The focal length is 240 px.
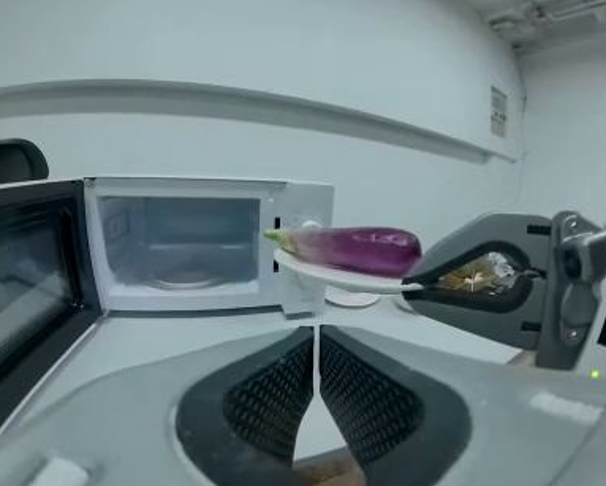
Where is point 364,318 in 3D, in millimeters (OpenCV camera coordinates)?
(122, 155, 468)

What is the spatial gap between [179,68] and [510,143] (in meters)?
3.50

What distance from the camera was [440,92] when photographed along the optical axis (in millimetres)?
1632

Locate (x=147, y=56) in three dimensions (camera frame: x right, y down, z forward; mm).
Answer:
(-871, -976, 948)

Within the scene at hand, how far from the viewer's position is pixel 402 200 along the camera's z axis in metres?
1.93

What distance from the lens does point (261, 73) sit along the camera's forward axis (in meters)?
1.17

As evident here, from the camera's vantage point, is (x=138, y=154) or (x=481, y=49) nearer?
(x=138, y=154)

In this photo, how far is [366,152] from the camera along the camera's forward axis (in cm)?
168.0

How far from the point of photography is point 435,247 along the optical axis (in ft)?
0.53

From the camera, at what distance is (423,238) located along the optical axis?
2.15 metres

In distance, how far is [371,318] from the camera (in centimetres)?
46.9

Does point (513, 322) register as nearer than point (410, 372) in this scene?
No

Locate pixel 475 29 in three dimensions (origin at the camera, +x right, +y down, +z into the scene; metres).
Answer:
(1.862, -2.282, 1.593)

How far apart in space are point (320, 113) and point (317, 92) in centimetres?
17.6

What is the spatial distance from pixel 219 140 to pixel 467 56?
8.250ft

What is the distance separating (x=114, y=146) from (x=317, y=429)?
161.8cm

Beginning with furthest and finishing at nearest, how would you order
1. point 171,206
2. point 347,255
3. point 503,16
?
point 503,16
point 171,206
point 347,255

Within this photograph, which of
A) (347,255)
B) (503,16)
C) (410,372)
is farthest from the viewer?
(503,16)

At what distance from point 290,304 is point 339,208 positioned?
4.516 feet

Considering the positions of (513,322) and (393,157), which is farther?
(393,157)

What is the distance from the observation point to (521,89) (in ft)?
6.89

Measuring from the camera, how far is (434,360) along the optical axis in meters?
0.07

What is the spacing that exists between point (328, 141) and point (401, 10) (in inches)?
52.52
